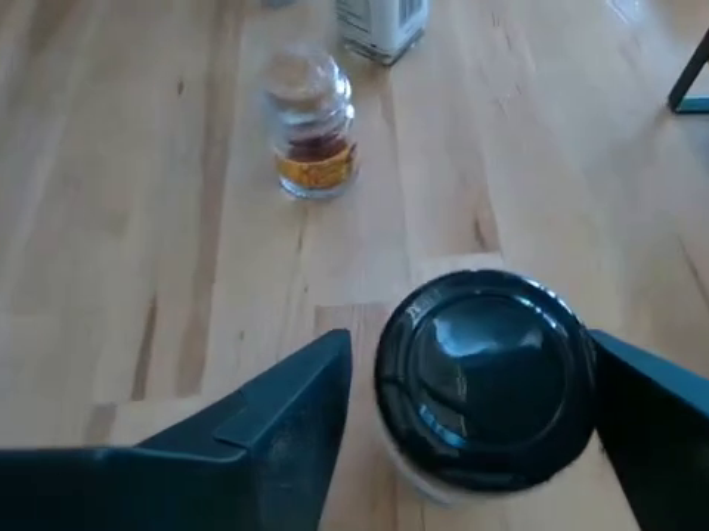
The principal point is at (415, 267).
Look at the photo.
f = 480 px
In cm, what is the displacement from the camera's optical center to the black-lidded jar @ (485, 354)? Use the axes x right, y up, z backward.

1.1, -1.6, -8.9

